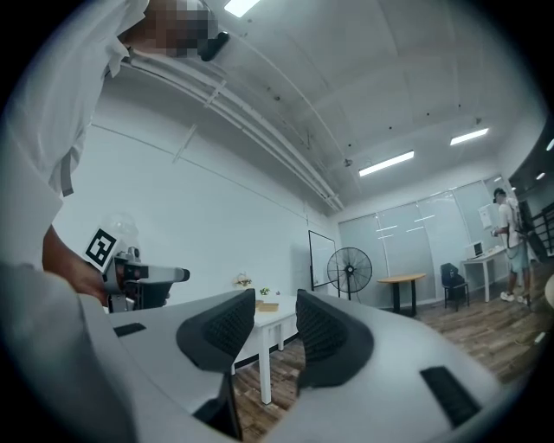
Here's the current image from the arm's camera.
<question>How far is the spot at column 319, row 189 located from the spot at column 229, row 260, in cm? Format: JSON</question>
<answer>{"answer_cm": 245.2}</answer>
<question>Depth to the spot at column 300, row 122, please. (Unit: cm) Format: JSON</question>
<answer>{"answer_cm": 239.6}</answer>
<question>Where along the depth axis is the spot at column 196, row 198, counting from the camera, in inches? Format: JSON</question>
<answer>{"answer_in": 48.1}</answer>
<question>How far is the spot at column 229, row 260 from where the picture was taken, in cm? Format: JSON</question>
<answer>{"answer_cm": 134.9}</answer>
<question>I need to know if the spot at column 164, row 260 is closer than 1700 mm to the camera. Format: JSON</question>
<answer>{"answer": true}</answer>
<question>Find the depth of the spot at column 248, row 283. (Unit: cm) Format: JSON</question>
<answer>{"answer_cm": 128.5}</answer>
